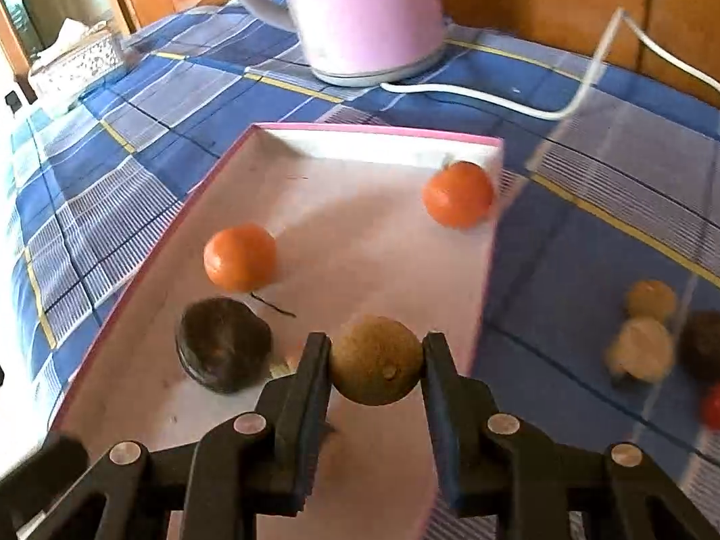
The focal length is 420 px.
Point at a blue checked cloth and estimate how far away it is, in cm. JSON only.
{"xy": [648, 184], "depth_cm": 24.7}
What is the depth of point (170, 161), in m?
0.35
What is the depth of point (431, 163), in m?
0.27
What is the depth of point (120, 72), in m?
0.57
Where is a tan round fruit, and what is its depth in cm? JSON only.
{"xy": [378, 358], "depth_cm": 10.4}
